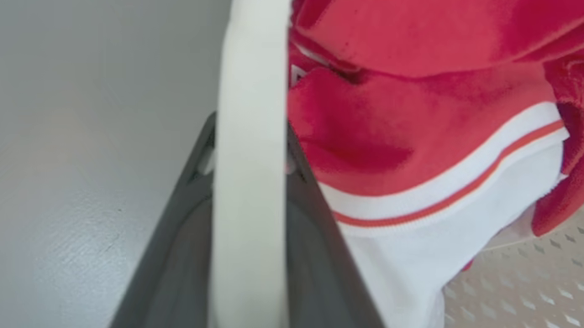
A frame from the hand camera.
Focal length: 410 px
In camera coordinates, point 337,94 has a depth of 12.2 cm.
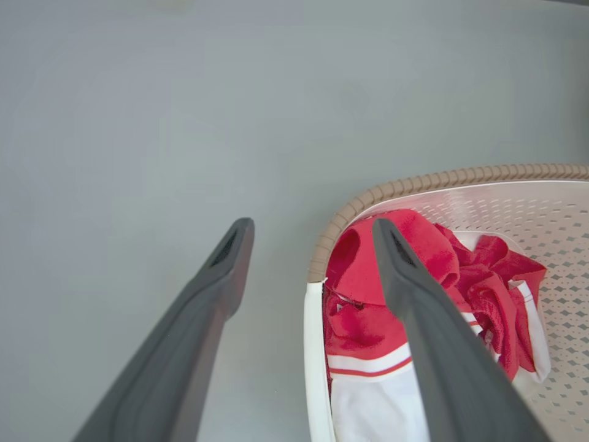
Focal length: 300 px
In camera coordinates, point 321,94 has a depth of 28.9 cm.
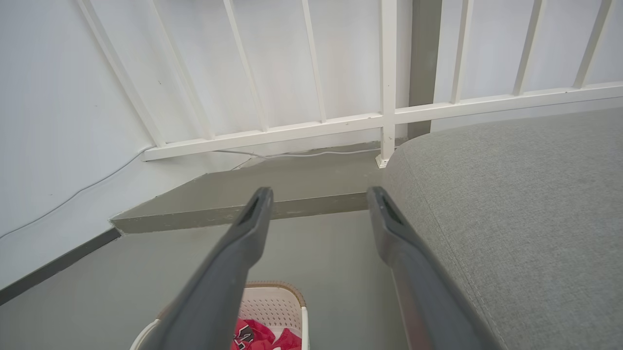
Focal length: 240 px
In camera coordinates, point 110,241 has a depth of 84.0 cm.
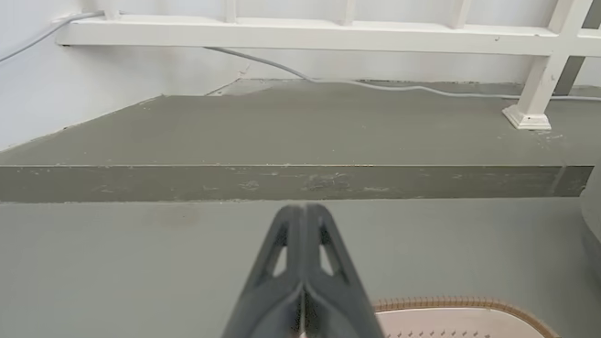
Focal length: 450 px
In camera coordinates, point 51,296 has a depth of 58.7 cm.
